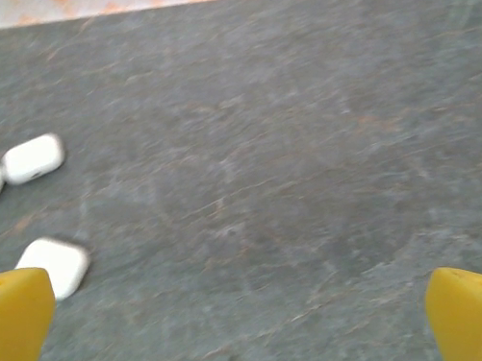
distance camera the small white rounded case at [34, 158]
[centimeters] 38.7
